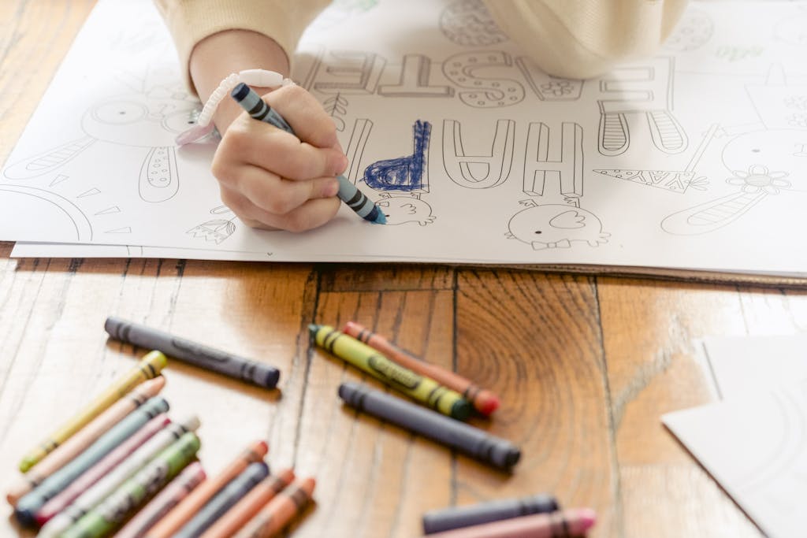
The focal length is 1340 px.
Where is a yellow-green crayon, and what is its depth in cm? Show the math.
Pixel: (391, 372)
Edge pixels: (308, 327), (470, 413)
Size in the image = sqrt((470 - 308)**2 + (413 - 327)**2) = 183 px
Real size ~ 8.0 cm
Depth = focal length * real size / size in the image = 1340 * 8.0 / 183 = 58.6 cm
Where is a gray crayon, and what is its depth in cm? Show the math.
Pixel: (433, 426)
Edge pixels: (339, 387), (518, 458)
Size in the image = sqrt((518 - 339)**2 + (458 - 387)**2) = 193 px
Real size ~ 8.1 cm
Depth = focal length * real size / size in the image = 1340 * 8.1 / 193 = 56.2 cm
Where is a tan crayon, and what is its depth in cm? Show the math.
Pixel: (83, 439)
Edge pixels: (5, 499), (164, 377)
Size in the image = sqrt((164 - 5)**2 + (499 - 377)**2) = 200 px
Real size ~ 8.4 cm
Depth = focal length * real size / size in the image = 1340 * 8.4 / 200 = 56.3 cm
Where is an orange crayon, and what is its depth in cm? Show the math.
Pixel: (426, 368)
Edge pixels: (345, 324), (497, 406)
Size in the image = sqrt((497 - 345)**2 + (406 - 324)**2) = 173 px
Real size ~ 7.6 cm
Depth = focal length * real size / size in the image = 1340 * 7.6 / 173 = 58.9 cm
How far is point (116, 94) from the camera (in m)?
0.797
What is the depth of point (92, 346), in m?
0.618
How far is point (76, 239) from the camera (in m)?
0.676
